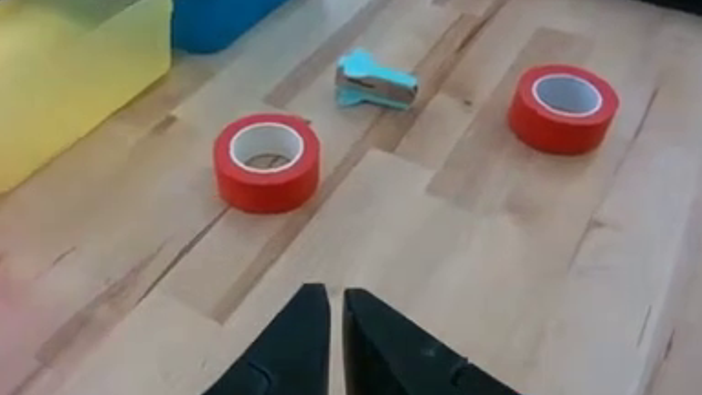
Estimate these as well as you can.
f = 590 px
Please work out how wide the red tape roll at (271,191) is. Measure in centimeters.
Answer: 5.9 cm
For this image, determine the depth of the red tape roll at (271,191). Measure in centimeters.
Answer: 32.8 cm
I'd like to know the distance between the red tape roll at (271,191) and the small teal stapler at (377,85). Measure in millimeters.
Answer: 120 mm
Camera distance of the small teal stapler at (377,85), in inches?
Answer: 15.5 in
